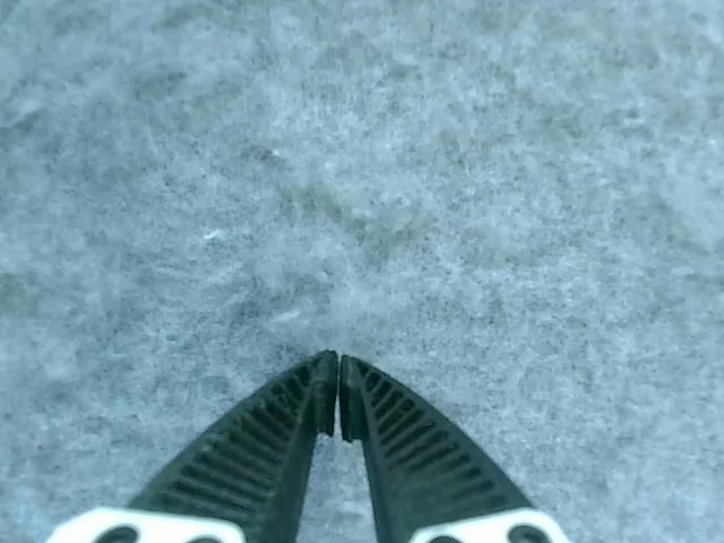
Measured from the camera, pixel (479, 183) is 6 in away.
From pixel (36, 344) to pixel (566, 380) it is 6 in.
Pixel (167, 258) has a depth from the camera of 6 in.
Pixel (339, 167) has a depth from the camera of 6 in.
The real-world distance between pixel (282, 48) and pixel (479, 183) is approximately 3 in.
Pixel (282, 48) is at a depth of 6 in.
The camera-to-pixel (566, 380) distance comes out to 5 in.
